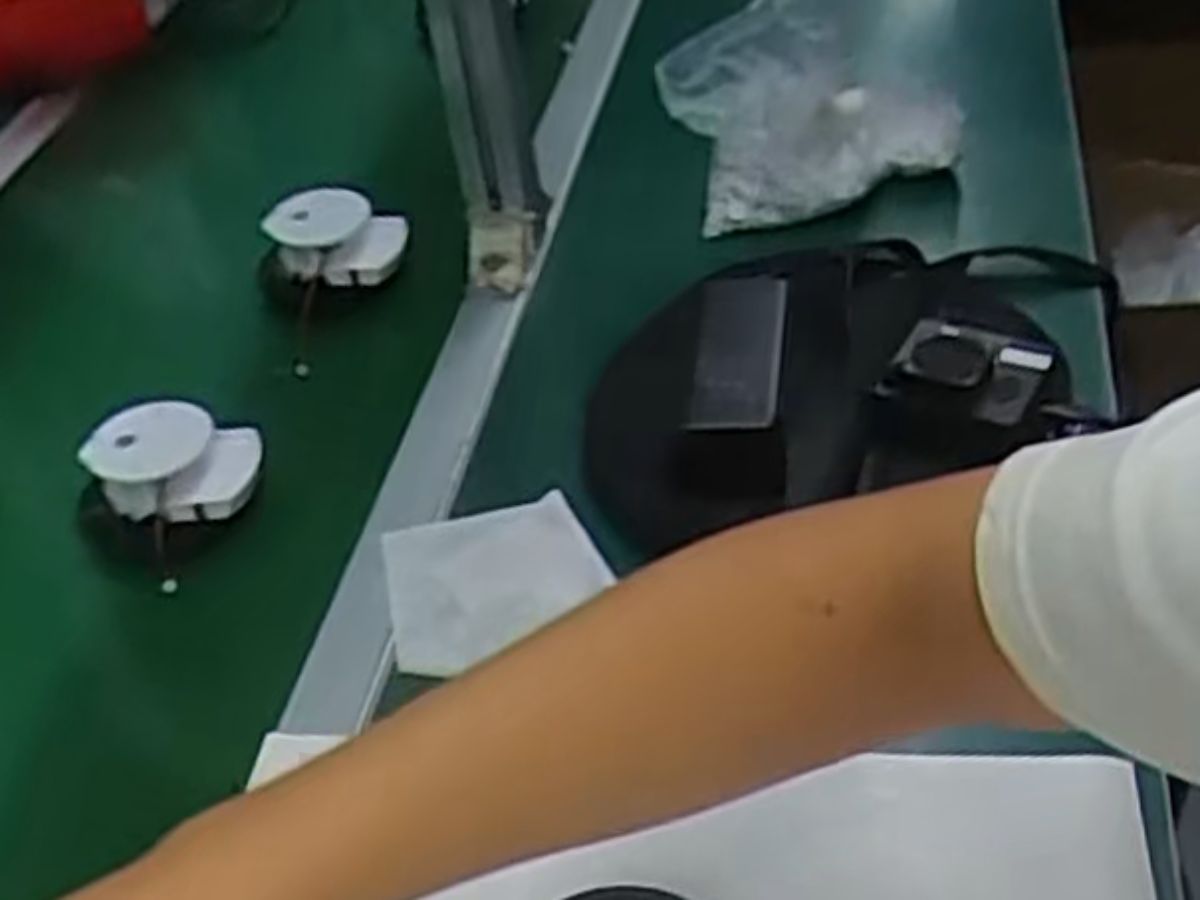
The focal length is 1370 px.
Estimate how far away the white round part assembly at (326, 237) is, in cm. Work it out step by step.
Opposite edges: (260, 229), (409, 229)
True span ≈ 9.6 cm
Apparent span = 409 - 260 = 149 px
Depth = focal length * true span / apparent span = 1370 * 9.6 / 149 = 88.3 cm
